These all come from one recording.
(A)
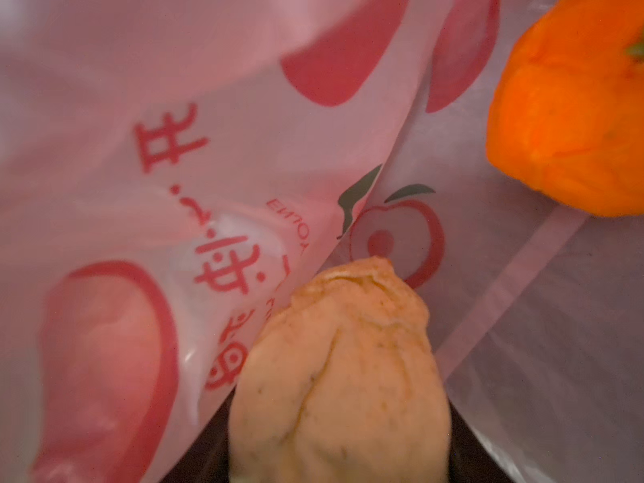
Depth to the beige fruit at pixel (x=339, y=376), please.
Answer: approx. 0.069 metres
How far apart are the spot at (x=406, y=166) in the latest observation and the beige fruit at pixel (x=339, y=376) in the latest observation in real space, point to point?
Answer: approx. 0.099 metres
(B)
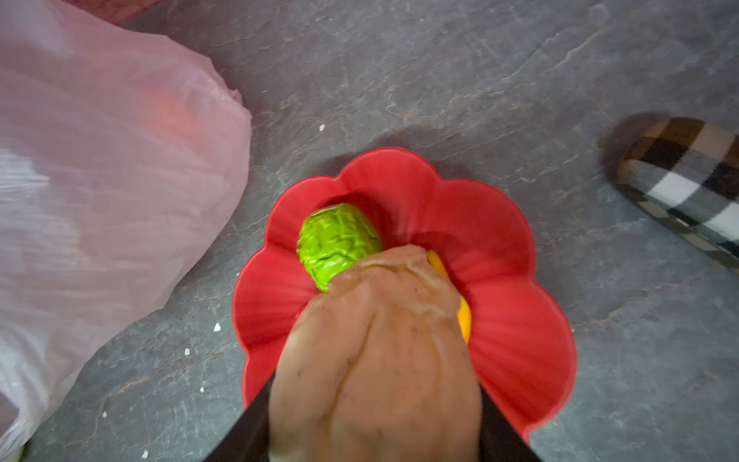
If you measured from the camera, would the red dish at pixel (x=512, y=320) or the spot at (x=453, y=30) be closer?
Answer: the red dish at pixel (x=512, y=320)
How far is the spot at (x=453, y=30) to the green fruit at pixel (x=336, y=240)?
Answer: approx. 0.237 metres
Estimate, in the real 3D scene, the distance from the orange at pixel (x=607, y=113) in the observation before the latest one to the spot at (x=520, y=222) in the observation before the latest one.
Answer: approx. 0.049 metres
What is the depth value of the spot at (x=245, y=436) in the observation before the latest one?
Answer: approx. 0.067 metres
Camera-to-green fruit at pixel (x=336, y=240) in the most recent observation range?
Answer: approx. 0.195 metres
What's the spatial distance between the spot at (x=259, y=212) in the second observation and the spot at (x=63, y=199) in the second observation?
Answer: approx. 0.155 metres
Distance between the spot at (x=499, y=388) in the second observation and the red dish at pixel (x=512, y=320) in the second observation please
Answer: approx. 0.046 metres
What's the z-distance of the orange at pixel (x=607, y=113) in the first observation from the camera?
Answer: approx. 0.063 metres
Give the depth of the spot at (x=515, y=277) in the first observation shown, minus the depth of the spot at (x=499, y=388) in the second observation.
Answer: -0.080 metres
